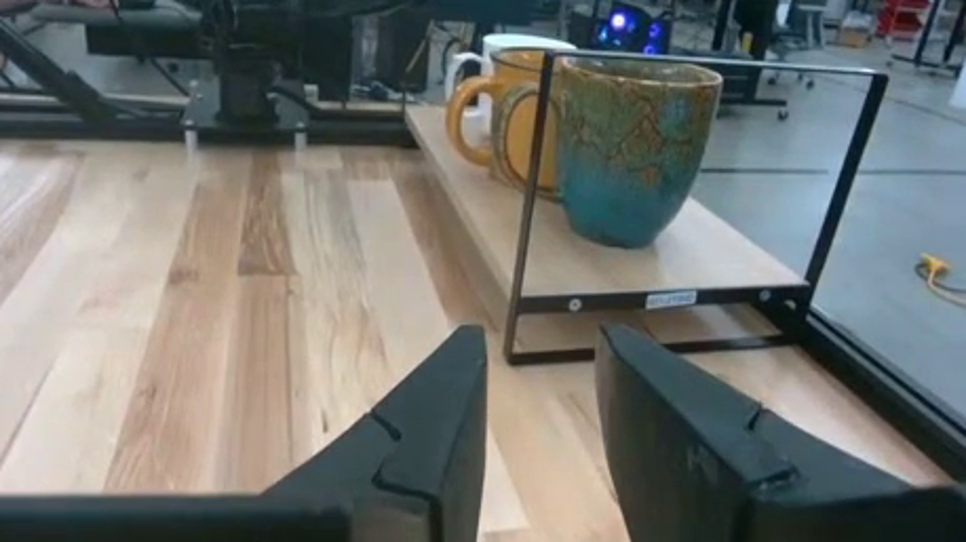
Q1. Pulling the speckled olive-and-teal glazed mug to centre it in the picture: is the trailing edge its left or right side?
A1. Right

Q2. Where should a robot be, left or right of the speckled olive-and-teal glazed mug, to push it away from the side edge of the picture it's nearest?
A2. Right

